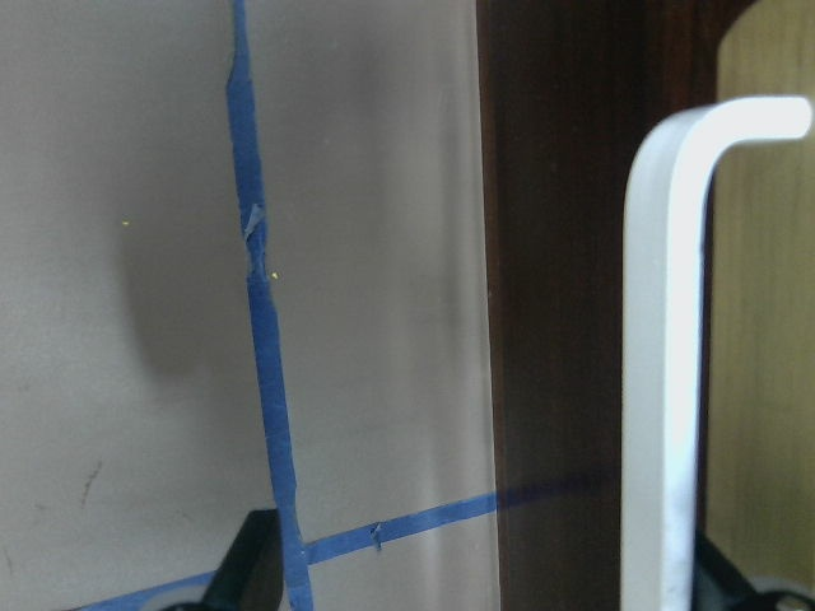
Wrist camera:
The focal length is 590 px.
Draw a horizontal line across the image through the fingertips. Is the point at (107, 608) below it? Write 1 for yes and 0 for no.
1
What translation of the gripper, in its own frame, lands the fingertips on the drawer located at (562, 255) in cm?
4.1 cm right, 7.1 cm up, 5.5 cm forward
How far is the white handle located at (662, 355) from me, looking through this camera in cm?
about 13.0 cm
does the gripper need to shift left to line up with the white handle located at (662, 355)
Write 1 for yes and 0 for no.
0
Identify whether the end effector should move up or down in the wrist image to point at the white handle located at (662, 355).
up
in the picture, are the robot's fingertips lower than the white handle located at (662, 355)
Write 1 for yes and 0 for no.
1
